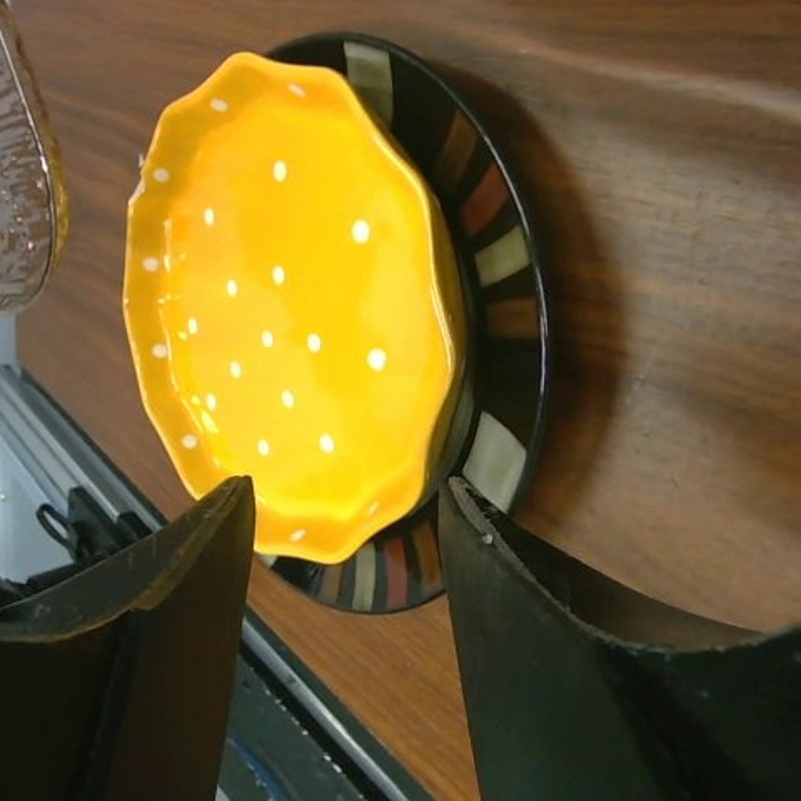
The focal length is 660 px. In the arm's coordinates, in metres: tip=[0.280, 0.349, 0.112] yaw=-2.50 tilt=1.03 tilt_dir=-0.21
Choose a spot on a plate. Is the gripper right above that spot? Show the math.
Plate: pixel (392, 574)
Where the gripper would land: (527, 441)
Offset right in the picture ≈ -0.058 m
Offset up in the picture ≈ -0.063 m
Picture right, in the arm's axes = (cos(yaw), sin(yaw)) = (cos(-2.50), sin(-2.50)) = (-0.801, -0.598)
Picture up, in the arm's axes = (-sin(yaw), cos(yaw)) = (0.598, -0.801)
Move = offset right · picture right + offset up · picture up = -0.058 · (-0.801, -0.598) + (-0.063) · (0.598, -0.801) = (0.009, 0.085) m
Target = tip + move = (0.280, 0.349) + (0.009, 0.085) = (0.289, 0.434) m
Distance to move = √(0.009² + 0.085²) = 0.085 m
Lined up (within 0.02 m)? 0.085 ≥ 0.02, so no
